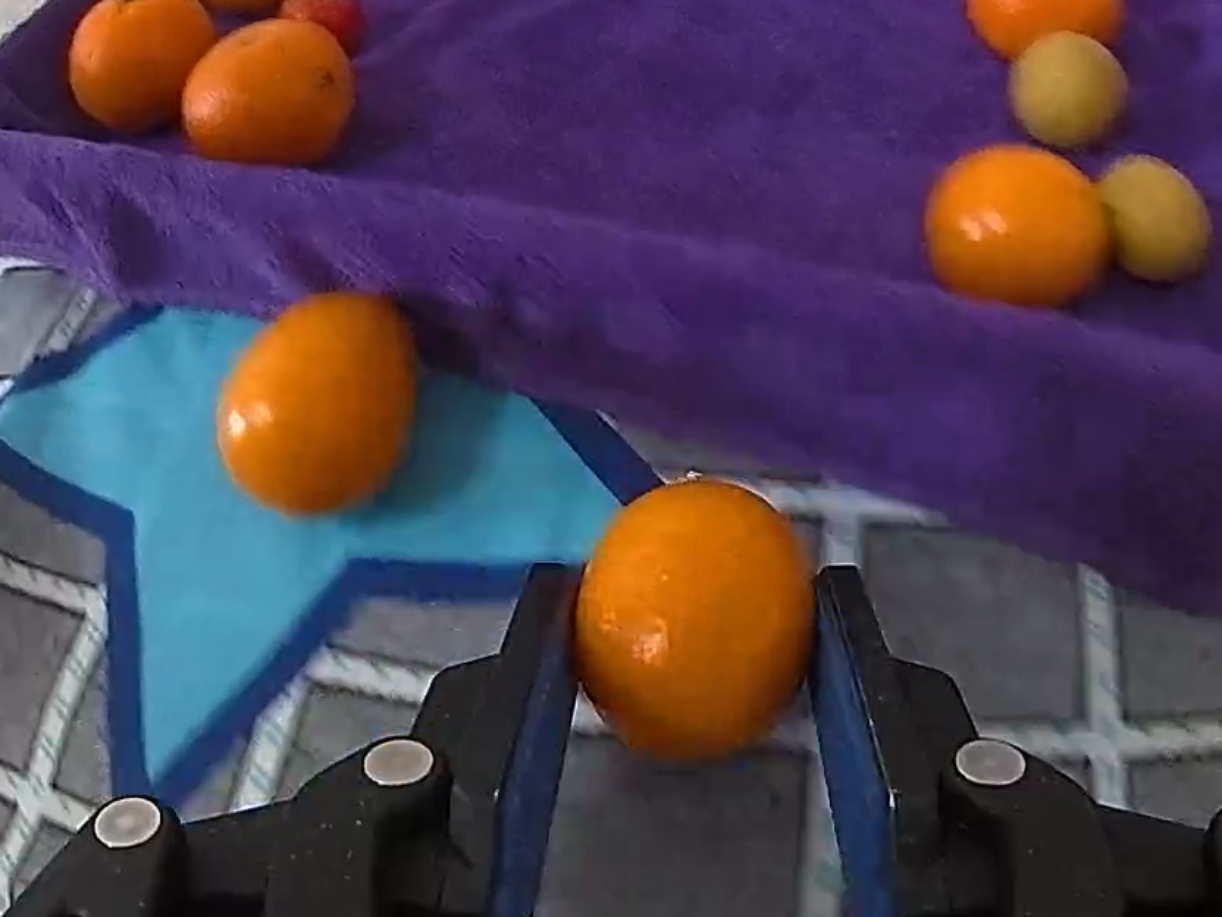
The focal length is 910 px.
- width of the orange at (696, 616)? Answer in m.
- approx. 0.029 m
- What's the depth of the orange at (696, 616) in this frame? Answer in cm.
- approx. 10.1 cm
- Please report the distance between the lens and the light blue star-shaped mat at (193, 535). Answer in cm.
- approx. 14.4 cm
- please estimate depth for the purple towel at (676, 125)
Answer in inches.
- approx. 7.7 in
